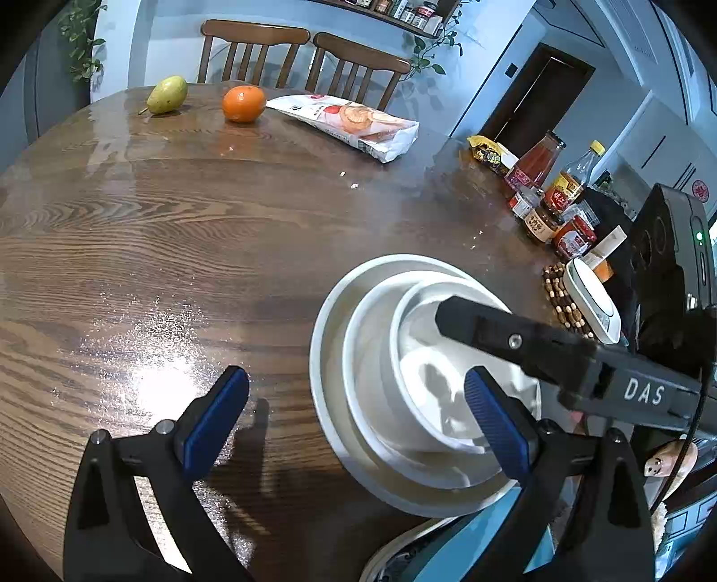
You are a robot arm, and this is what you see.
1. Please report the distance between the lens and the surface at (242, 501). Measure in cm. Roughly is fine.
Roughly 10 cm.
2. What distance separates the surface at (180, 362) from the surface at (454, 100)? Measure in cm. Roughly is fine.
Looks like 166 cm.
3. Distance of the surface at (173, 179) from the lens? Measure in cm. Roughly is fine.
Its depth is about 19 cm.
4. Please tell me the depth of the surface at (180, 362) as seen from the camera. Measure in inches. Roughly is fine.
About 5 in from the camera.
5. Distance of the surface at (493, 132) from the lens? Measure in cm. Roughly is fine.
It's 277 cm away.
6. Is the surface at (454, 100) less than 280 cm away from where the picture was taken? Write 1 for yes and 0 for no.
1
